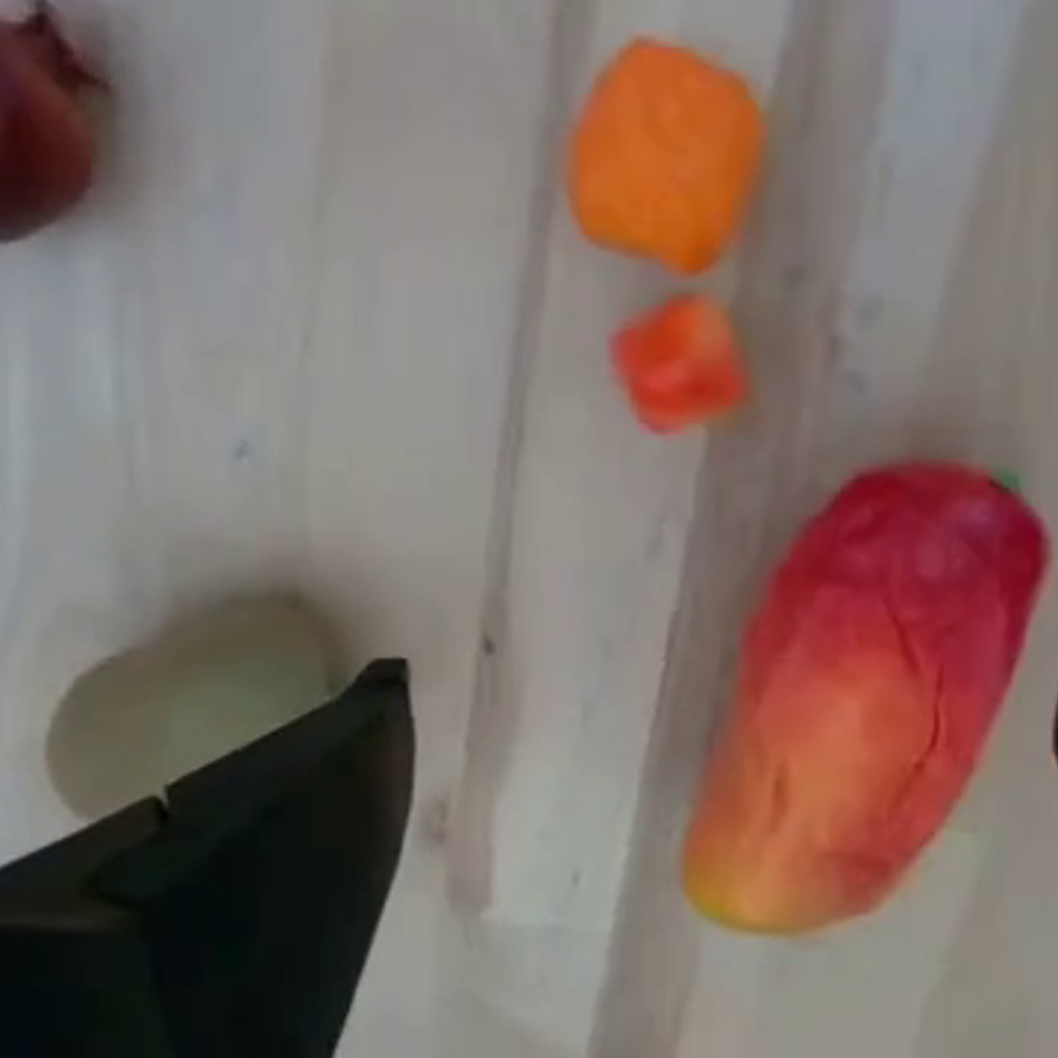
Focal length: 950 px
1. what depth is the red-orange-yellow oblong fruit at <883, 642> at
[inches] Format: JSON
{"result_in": 7.3}
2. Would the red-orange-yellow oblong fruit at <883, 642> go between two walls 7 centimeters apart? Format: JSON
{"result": true}
